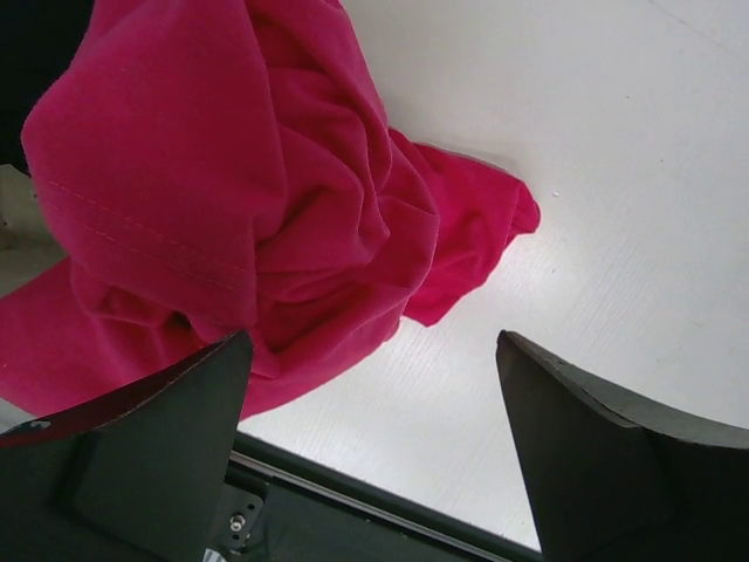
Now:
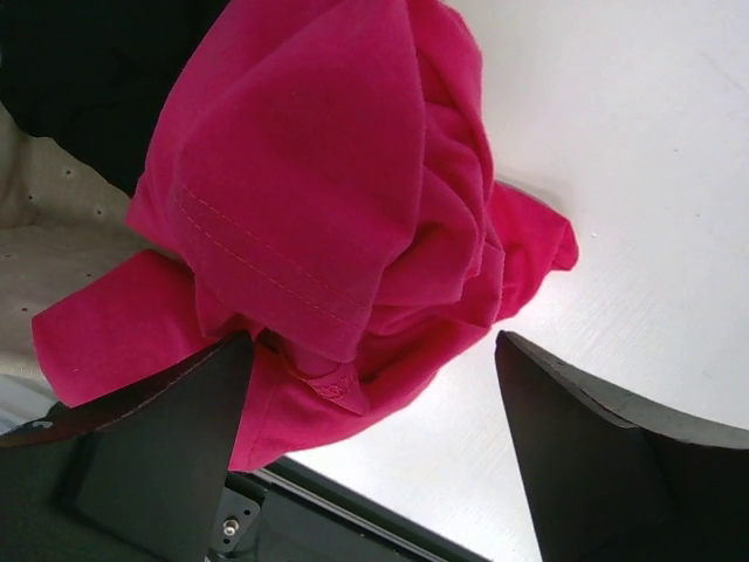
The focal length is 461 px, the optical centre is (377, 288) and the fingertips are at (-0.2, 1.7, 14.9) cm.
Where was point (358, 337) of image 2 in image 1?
[252, 302]
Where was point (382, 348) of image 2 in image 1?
[296, 315]
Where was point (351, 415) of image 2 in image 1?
[261, 378]
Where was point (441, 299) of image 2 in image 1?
[342, 260]
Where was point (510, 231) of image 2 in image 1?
[465, 199]
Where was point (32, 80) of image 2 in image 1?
out of view
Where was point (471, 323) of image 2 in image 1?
[392, 285]
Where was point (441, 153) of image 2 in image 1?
[314, 117]
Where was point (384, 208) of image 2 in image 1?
[244, 173]
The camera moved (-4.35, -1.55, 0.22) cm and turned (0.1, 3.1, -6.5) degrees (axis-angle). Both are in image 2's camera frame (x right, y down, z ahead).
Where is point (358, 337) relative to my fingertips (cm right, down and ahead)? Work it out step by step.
In image 1: (252, 302)
Lens distortion: small
Corrected for the turn = (252, 302) rotated by (-0.1, -3.1, 6.5) degrees = (224, 287)
Parallax in x = 224 - 358 = -134 px
Pixels from centre = 224 - 377 = -153 px
Depth = (focal length × move right - pixels from centre × move ahead) / parallax = (461 × (-4.35) - (-153) × 0.22) / (-134) = (-2005.35 - (-33.66)) / (-134) = -1971.69 / (-134) = 14.7 cm
Right of the camera = (x - centre x) × depth / focal length = (358 - 377) × 14.7 / 461 = -0.6 cm
Down from the camera = (y - centre y) × depth / focal length = (337 - 288) × 14.7 / 461 = 1.6 cm
Offset = (right, down, depth) - fingertips = (-0.6, 1.6, 14.7) - (-0.2, 1.7, 14.9) = (-0.4, -0.1, -0.2) cm
Between the fingers? yes
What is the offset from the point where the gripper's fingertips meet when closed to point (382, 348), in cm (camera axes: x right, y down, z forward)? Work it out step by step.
In image 1: (296, 315)
Lens distortion: small
Corrected for the turn = (296, 315) rotated by (-0.1, -3.1, 6.5) degrees = (267, 305)
Parallax in x = 267 - 382 = -115 px
Pixels from centre = 267 - 377 = -110 px
Depth = (focal length × move right - pixels from centre × move ahead) / parallax = (461 × (-4.35) - (-110) × 0.22) / (-115) = (-2005.35 - (-24.2)) / (-115) = -1981.15 / (-115) = 17.2 cm
Right of the camera = (x - centre x) × depth / focal length = (382 - 377) × 17.2 / 461 = 0.2 cm
Down from the camera = (y - centre y) × depth / focal length = (348 - 288) × 17.2 / 461 = 2.2 cm
Offset = (right, down, depth) - fingertips = (0.2, 2.2, 17.2) - (-0.2, 1.7, 14.9) = (0.4, 0.5, 2.3) cm
Between the fingers? no
